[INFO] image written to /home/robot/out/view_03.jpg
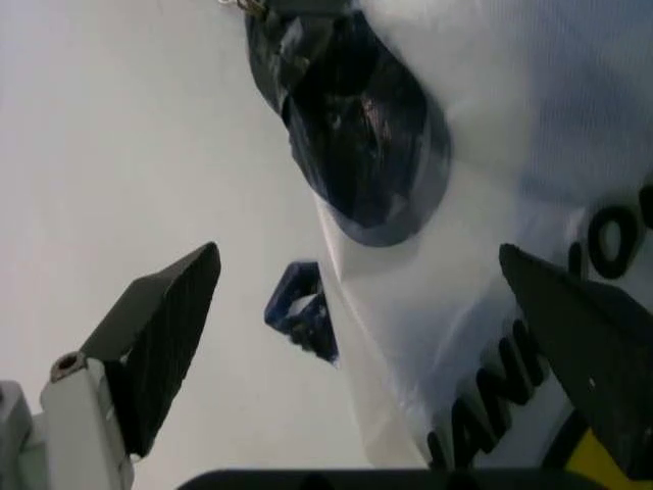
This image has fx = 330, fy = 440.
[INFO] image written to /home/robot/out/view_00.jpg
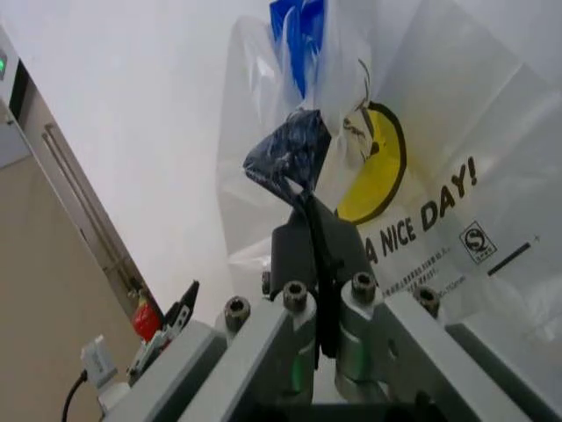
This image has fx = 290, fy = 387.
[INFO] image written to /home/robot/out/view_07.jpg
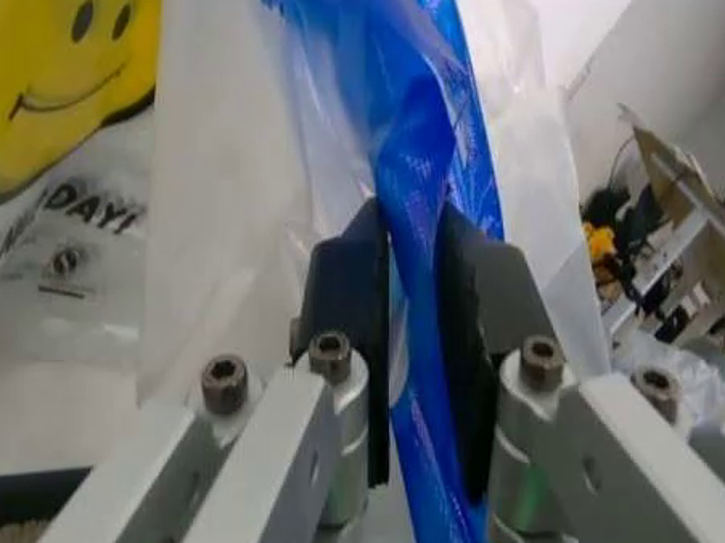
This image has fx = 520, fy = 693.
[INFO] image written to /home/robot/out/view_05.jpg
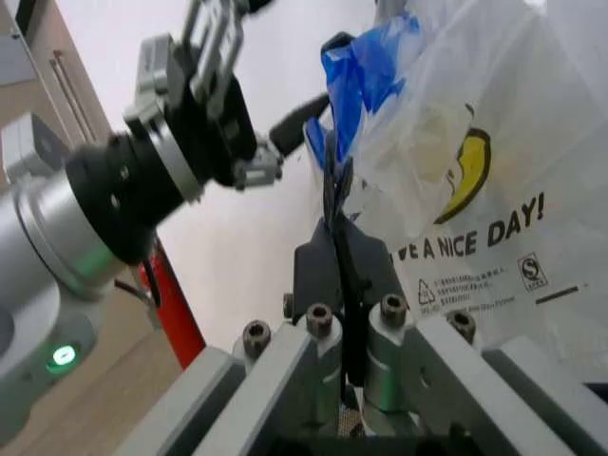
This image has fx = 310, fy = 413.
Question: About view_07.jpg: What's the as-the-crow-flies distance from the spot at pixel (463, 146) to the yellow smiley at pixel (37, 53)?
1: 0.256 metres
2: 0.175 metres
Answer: 2

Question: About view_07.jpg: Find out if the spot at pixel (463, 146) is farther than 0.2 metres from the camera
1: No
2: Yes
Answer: 1

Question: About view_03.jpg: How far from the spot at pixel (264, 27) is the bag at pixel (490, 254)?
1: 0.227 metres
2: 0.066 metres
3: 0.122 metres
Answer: 3

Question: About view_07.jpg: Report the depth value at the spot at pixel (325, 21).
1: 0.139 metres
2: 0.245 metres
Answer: 1

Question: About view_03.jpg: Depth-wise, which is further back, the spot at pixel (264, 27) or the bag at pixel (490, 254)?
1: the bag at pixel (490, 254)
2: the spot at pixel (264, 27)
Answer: 2

